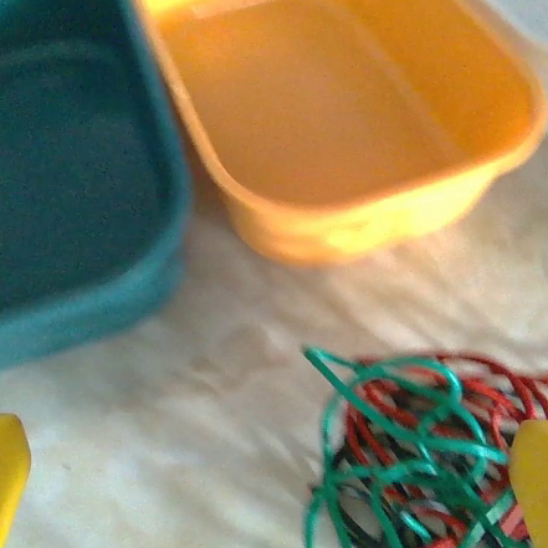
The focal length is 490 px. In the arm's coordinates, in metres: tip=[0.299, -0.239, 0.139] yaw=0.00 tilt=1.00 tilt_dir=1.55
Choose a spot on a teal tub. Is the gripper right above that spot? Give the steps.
Teal tub: at (24, 174)
Where the gripper would land: (256, 506)
Gap right in the picture ≈ -0.139 m
Gap up in the picture ≈ 0.171 m
Picture right, in the arm's axes = (cos(yaw), sin(yaw)) = (cos(0.00), sin(0.00)) = (1.000, 0.000)
Picture up, in the arm's axes = (-sin(yaw), cos(yaw)) = (0.000, 1.000)
Move = gap right × picture right + gap up × picture up = -0.139 × (1.000, 0.000) + 0.171 × (0.000, 1.000) = (-0.139, 0.171) m
New position = tip + move = (0.299, -0.239) + (-0.139, 0.171) = (0.160, -0.068) m
Distance to move = √((-0.139)² + 0.171²) = 0.220 m
Lined up (within 0.02 m)? 0.220 ≥ 0.02, so no
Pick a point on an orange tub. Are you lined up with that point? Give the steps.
Orange tub: at (334, 100)
Where the gripper would land: (256, 506)
Gap right in the picture ≈ 0.045 m
Gap up in the picture ≈ 0.232 m
Picture right, in the arm's axes = (cos(yaw), sin(yaw)) = (cos(0.00), sin(0.00)) = (1.000, 0.000)
Picture up, in the arm's axes = (-sin(yaw), cos(yaw)) = (0.000, 1.000)
Move = gap right × picture right + gap up × picture up = 0.045 × (1.000, 0.000) + 0.232 × (0.000, 1.000) = (0.045, 0.232) m
New position = tip + move = (0.299, -0.239) + (0.045, 0.232) = (0.344, -0.007) m
Distance to move = √(0.045² + 0.232²) = 0.236 m
Lined up (within 0.02 m)? 0.236 ≥ 0.02, so no
